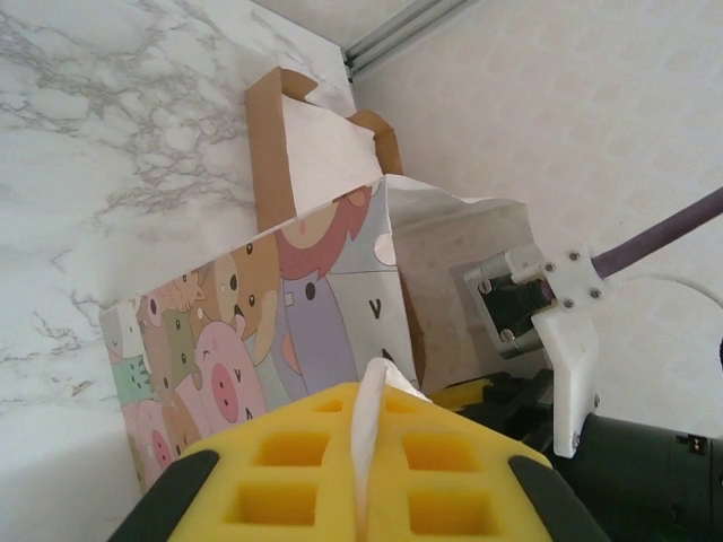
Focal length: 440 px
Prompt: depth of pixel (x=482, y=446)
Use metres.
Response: approx. 0.066 m

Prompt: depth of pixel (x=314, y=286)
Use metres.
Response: approx. 0.155 m

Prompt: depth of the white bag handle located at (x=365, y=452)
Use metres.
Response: approx. 0.065 m

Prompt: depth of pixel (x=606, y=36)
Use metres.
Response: approx. 0.521 m

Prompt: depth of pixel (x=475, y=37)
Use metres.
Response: approx. 0.614 m

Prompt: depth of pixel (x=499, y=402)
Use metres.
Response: approx. 0.203 m

